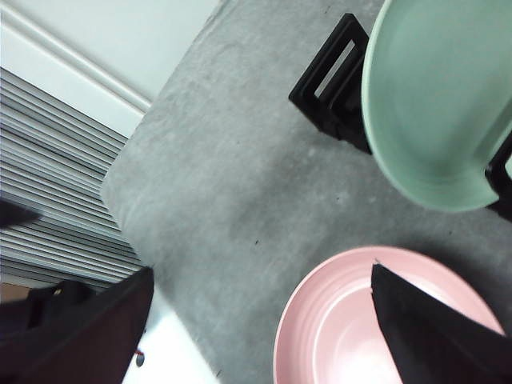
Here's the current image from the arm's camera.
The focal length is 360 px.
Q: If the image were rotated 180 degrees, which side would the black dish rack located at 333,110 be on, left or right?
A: left
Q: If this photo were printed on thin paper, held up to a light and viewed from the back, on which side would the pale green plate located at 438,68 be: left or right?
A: left
